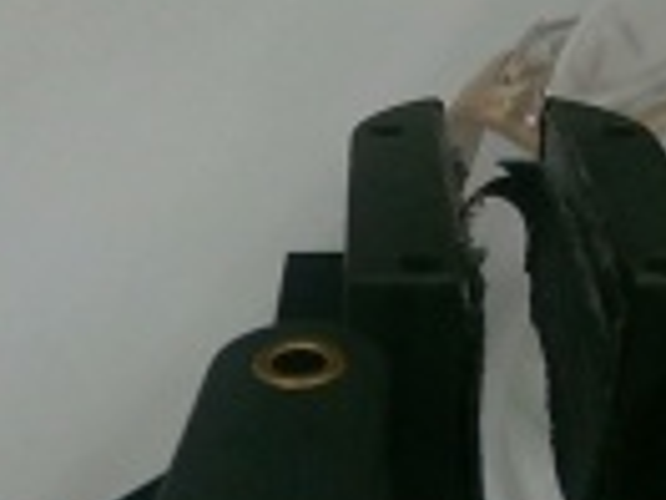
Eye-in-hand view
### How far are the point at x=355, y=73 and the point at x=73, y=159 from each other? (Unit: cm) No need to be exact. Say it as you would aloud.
Eight centimetres.

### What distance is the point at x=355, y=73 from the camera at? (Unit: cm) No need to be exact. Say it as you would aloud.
Thirty-one centimetres.

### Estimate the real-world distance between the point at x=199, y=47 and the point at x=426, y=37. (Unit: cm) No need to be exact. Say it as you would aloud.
Seven centimetres.

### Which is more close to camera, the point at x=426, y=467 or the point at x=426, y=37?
The point at x=426, y=467.

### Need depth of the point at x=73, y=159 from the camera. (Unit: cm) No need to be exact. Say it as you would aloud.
Twenty-nine centimetres.

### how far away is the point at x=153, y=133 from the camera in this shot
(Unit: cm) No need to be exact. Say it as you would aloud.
Thirty centimetres.

